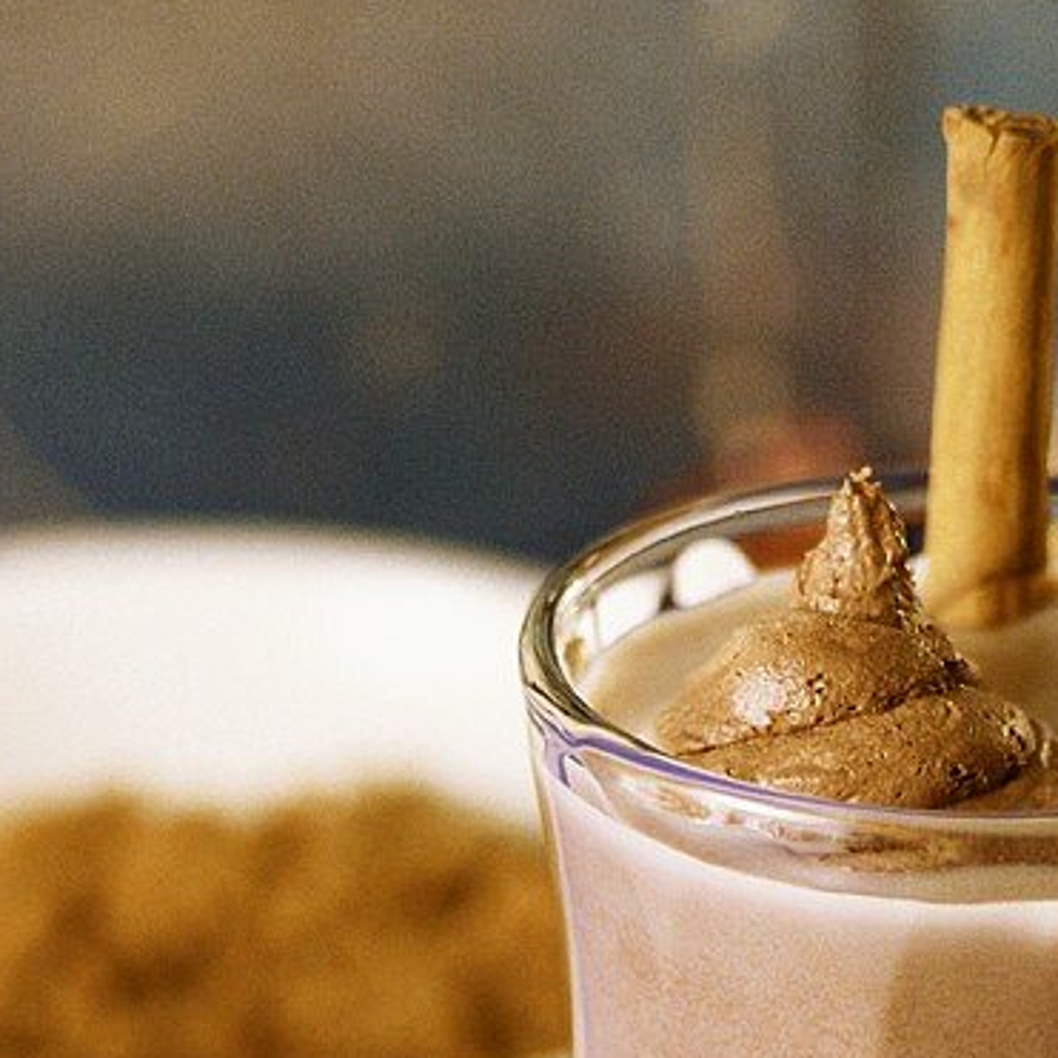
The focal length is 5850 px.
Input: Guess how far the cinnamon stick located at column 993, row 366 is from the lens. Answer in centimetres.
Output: 49.2 cm
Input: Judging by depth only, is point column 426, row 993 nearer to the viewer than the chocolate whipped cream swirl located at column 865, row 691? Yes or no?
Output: no
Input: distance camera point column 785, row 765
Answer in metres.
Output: 0.469 m
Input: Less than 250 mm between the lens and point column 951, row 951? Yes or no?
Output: no
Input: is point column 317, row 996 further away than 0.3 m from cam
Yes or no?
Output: yes
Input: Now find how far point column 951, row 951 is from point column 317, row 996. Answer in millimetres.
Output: 177 mm
